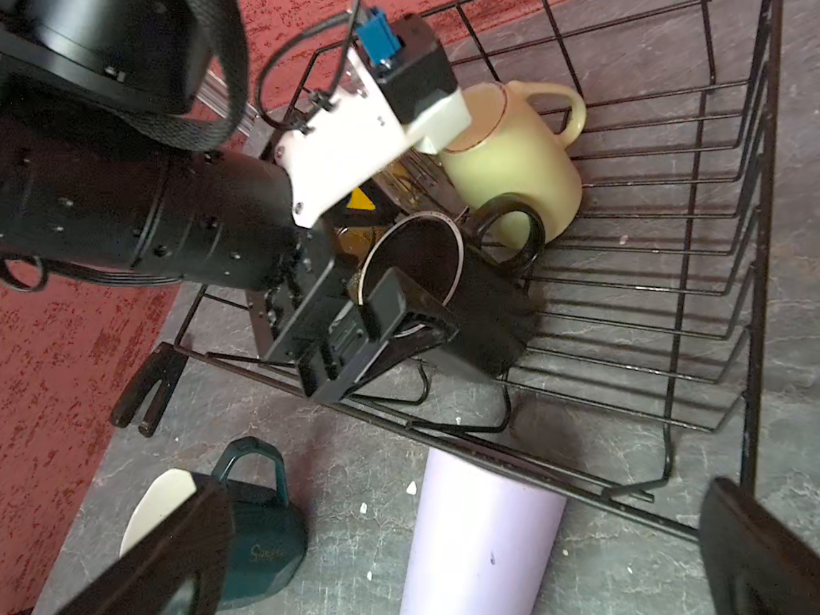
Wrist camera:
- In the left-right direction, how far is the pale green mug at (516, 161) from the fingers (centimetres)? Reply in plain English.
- Approximately 3.5 centimetres to the right.
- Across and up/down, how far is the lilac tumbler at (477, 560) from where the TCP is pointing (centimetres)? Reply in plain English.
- You'd go 0.9 centimetres to the right and 16.4 centimetres down.
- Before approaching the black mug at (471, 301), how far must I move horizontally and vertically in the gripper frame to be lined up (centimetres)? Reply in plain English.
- The in-plane displacement from the gripper axis to the black mug at (471, 301) amounts to 0.6 centimetres to the right and 7.0 centimetres down.
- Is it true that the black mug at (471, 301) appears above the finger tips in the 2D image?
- Yes.
